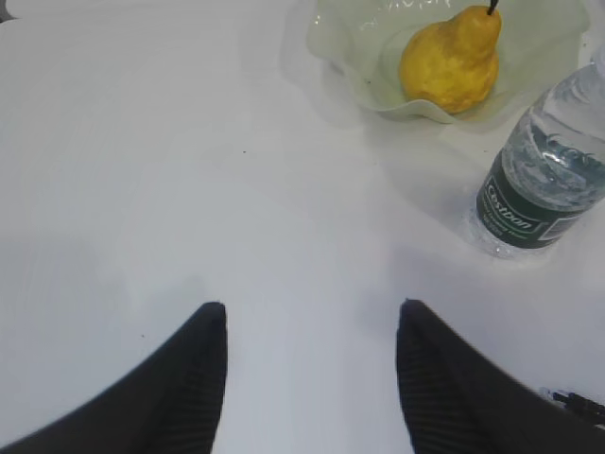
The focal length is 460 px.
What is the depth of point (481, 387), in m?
0.080
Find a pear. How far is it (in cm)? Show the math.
Location: (453, 59)
Endpoints: (402, 55), (498, 61)
Apparent size = √((498 - 402)² + (61 - 55)²) = 96 px
True size ≈ 7.0 cm
Depth = focal length × true size / apparent size = 460 × 7.0 / 96 = 33.5 cm
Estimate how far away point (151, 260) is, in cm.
34.6
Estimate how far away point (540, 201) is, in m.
0.252
